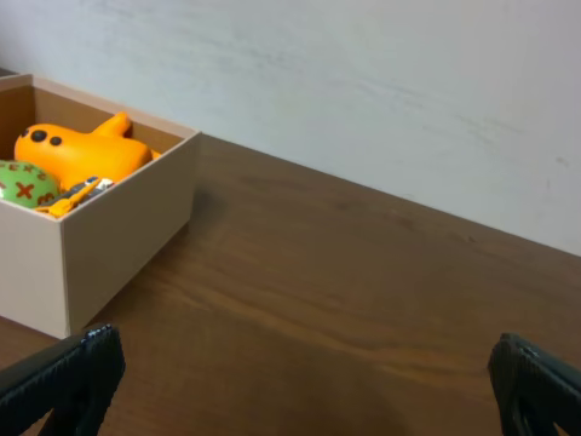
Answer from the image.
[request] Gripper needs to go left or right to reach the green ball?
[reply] Left
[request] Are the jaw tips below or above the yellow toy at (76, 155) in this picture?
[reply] Below
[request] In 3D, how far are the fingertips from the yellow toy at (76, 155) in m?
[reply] 0.323 m
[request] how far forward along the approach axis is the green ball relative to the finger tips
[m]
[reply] 0.187 m
